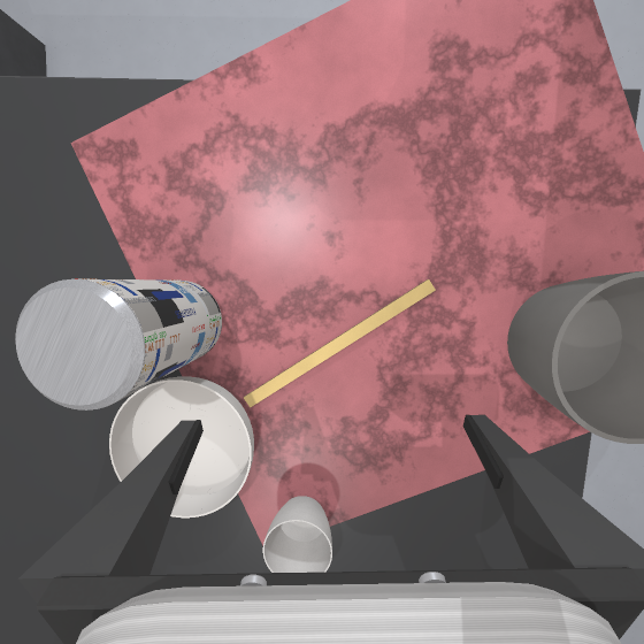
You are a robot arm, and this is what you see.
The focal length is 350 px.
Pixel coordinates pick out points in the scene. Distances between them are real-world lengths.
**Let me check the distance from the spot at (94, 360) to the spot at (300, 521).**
22 cm.

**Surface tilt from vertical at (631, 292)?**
7°.

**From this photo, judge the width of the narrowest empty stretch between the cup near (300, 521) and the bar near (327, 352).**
9 cm.

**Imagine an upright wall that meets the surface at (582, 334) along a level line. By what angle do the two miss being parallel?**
90°.

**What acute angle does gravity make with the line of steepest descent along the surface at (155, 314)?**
0°.

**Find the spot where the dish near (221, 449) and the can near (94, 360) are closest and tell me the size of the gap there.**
1 cm.

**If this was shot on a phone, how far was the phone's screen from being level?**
7°.

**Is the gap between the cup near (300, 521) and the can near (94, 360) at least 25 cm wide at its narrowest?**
No.

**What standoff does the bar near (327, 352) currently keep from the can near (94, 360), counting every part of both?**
5 cm.

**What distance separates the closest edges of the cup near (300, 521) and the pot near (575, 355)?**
19 cm.

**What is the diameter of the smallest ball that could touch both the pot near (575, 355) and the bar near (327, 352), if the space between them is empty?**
7 cm.

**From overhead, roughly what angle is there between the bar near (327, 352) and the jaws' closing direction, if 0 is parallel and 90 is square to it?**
32°.

